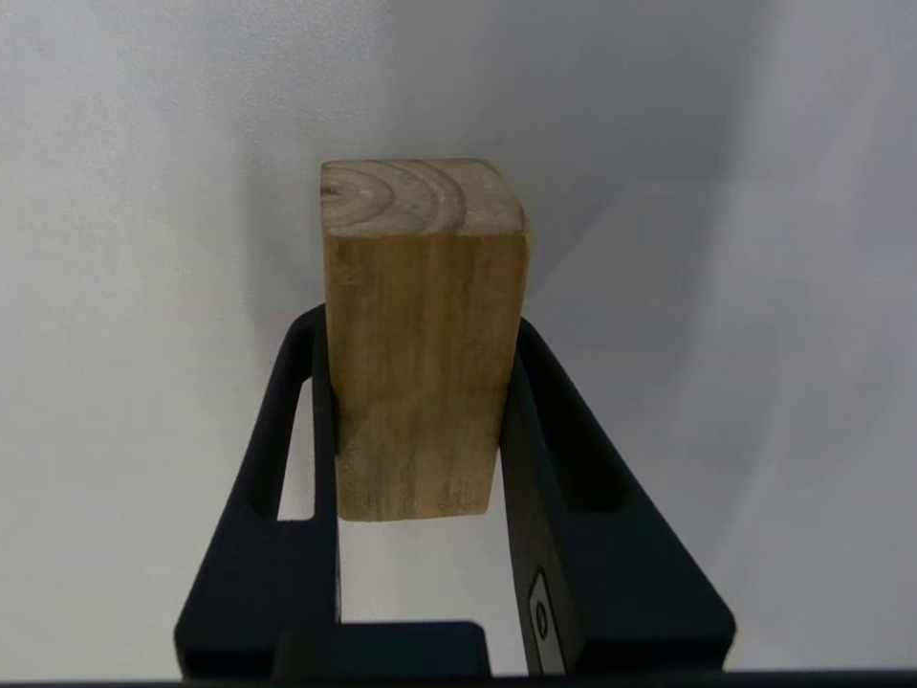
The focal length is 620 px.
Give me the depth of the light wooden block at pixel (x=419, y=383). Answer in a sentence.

The depth of the light wooden block at pixel (x=419, y=383) is 96mm.

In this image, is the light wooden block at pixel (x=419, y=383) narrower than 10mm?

No.

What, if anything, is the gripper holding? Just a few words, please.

A wooden block.

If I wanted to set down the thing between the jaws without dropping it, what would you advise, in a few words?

Lower it to the surface, then release.

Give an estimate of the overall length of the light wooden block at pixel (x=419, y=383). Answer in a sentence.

Taking its longest dimension, the light wooden block at pixel (x=419, y=383) measures about 63mm.

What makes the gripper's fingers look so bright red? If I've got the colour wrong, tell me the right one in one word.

Black

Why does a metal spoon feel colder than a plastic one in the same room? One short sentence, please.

Metal conducts heat away from your hand faster than plastic does.

